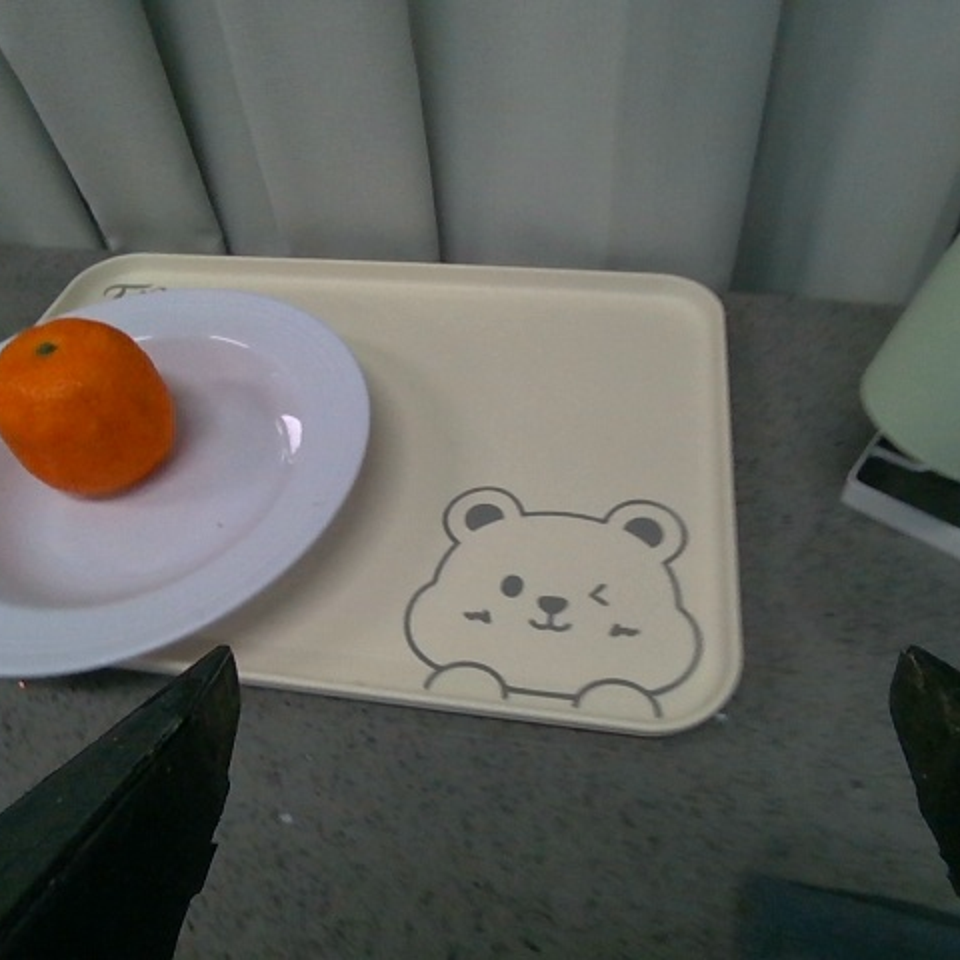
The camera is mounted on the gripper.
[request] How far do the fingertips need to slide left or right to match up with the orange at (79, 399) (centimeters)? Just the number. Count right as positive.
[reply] -17.4
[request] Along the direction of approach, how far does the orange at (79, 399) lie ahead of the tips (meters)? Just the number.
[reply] 0.223
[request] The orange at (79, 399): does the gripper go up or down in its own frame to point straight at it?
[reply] down
